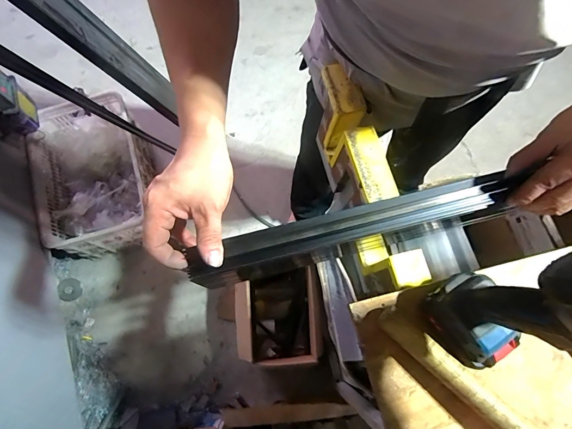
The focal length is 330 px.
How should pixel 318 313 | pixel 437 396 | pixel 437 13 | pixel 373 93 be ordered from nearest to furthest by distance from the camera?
pixel 437 13, pixel 437 396, pixel 373 93, pixel 318 313

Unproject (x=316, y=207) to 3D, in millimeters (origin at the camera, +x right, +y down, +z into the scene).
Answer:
(108, -21, 1243)

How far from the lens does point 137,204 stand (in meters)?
1.274

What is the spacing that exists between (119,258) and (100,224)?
0.212 m

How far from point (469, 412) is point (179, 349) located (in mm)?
1127

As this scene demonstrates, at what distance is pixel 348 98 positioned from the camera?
1.591ft

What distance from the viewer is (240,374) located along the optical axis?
1223mm

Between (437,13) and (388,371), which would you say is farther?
(388,371)

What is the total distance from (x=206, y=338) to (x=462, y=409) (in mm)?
1037

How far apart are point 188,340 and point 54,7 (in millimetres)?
1109

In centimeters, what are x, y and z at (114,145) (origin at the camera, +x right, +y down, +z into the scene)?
(-72.5, -28.7, 134.2)

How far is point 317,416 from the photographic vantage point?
0.972m

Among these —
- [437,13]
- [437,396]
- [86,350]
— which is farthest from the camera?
[86,350]

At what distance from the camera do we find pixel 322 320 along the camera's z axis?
107.9cm

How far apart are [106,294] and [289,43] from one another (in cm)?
142.0

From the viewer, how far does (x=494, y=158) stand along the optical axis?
153.2 centimetres

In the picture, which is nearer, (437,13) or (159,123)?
(437,13)

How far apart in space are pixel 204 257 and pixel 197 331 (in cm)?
104.5

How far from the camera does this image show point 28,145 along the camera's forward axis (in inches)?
44.58

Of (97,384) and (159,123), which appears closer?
(97,384)

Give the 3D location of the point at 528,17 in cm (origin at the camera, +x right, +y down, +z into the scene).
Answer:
(18.7, -15.2, 28.1)

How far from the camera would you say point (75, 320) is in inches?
48.00

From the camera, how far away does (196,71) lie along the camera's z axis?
1.101 feet
